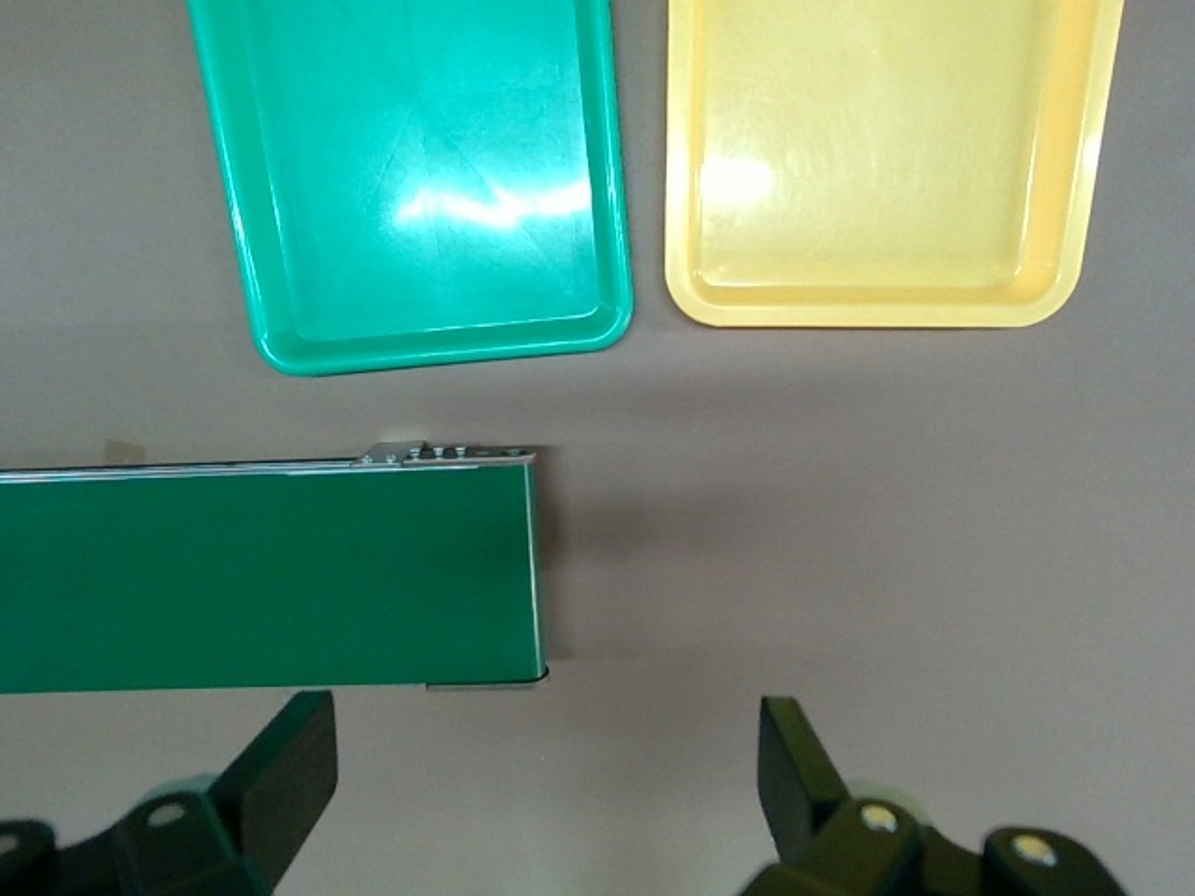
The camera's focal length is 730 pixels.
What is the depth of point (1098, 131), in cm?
43.5
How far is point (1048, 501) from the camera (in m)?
0.518
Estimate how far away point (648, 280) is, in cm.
48.7
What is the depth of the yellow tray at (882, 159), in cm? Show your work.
Real size ≈ 26.3 cm
Opposite edges: (669, 163), (1096, 163)
Size in pixels = 1096 - 669 = 427 px
Depth = focal length · real size / size in pixels = 730 · 26.3 / 427 = 45.0 cm
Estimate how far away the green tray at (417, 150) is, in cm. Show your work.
Real size ≈ 25.0 cm
Opposite edges: (227, 190), (618, 158)
Size in pixels = √((618 - 227)² + (190 - 158)²) = 392 px
Depth = focal length · real size / size in pixels = 730 · 25.0 / 392 = 46.6 cm
